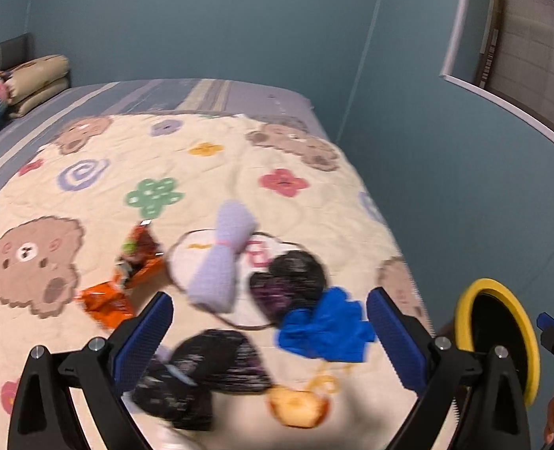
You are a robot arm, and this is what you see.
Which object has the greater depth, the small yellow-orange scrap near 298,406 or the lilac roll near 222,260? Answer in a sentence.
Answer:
That's the lilac roll.
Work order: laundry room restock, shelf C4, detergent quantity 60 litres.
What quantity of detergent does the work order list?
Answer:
The work order lists 60 litres of detergent.
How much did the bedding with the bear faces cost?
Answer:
The photo can't show what the bedding cost, so I can't tell.
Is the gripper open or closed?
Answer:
The gripper is open.
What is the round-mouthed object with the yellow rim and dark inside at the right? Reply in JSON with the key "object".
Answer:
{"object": "bin or basket"}
